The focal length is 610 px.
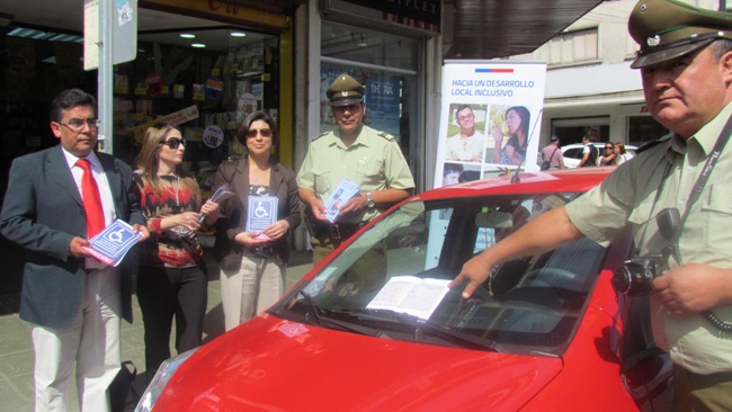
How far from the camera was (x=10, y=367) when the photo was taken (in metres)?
4.43

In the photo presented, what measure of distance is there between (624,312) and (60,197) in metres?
2.69

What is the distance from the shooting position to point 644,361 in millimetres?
2195

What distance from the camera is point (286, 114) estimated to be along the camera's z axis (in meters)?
8.10

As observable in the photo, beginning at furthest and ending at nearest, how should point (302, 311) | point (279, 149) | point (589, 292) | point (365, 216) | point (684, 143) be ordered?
1. point (279, 149)
2. point (365, 216)
3. point (302, 311)
4. point (589, 292)
5. point (684, 143)

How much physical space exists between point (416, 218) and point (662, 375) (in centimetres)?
146

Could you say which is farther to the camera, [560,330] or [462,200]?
[462,200]

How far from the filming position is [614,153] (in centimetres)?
1617

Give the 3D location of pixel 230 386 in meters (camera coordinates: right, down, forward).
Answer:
(-0.50, 0.66, 2.23)

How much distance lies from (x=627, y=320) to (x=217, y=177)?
2.73 meters

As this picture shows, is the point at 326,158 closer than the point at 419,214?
No

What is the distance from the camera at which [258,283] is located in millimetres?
4031

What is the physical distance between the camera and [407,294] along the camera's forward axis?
268 centimetres

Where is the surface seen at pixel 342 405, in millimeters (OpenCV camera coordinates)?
(-74, 637, 1940)

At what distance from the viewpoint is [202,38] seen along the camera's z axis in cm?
834

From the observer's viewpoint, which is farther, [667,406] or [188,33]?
[188,33]

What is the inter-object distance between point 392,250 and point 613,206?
137 cm

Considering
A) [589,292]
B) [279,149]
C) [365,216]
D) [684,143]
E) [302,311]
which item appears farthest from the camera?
[279,149]

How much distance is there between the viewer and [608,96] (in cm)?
2681

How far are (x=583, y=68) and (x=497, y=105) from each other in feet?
79.0

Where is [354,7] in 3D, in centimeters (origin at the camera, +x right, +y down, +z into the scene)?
(-16, -272, 834)

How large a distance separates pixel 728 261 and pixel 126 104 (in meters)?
7.94

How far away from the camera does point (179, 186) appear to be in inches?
152
